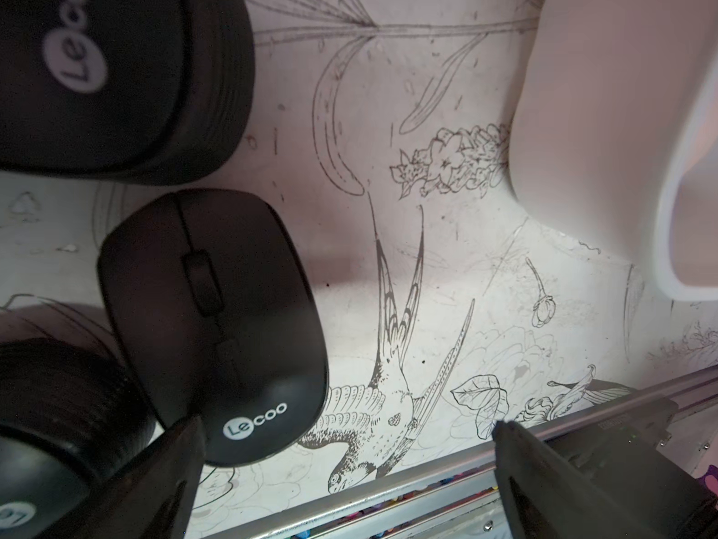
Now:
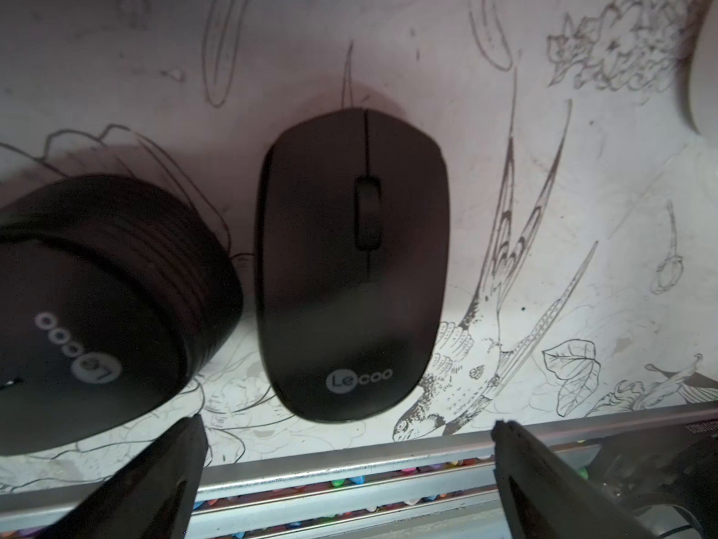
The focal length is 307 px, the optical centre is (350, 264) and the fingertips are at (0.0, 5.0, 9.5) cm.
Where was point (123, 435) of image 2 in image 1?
out of view
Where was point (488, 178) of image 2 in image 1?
[366, 272]
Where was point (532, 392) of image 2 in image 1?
[451, 425]
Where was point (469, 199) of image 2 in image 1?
[353, 290]
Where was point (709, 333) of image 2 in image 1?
[594, 347]
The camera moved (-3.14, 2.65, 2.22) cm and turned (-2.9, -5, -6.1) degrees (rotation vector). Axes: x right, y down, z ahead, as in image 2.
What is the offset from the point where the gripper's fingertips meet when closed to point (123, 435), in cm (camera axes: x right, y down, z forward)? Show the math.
In image 1: out of view, so can't triangulate
Estimated depth ≈ 11.8 cm
Right of the camera ≈ -8.7 cm
Down from the camera ≈ 6.2 cm
Offset = (right, down, depth) − fingertips = (-8.7, 6.2, 11.8) − (0.0, 5.0, 9.5) = (-8.7, 1.2, 2.3) cm
Between the fingers? no
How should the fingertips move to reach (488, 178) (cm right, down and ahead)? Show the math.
In image 1: (366, 272)
Lens distortion: small
Corrected for the turn = (366, 272) rotated by (2.9, 5, 6.1) degrees = (393, 260)
Shift in x = 393 − 488 = -95 px
Pixels from centre = 393 − 350 = 43 px
Depth = (focal length × move right − pixels from centre × move ahead) / shift = (307 × (-3.14) − 43 × 2.22) / (-95) = (-963.98 − 95.46) / (-95) = -1059.44 / (-95) = 11.2 cm
Right of the camera ≈ 5.1 cm
Down from the camera ≈ -2.9 cm
Offset = (right, down, depth) − fingertips = (5.1, -2.9, 11.2) − (0.0, 5.0, 9.5) = (5.1, -7.9, 1.7) cm
Between the fingers? no
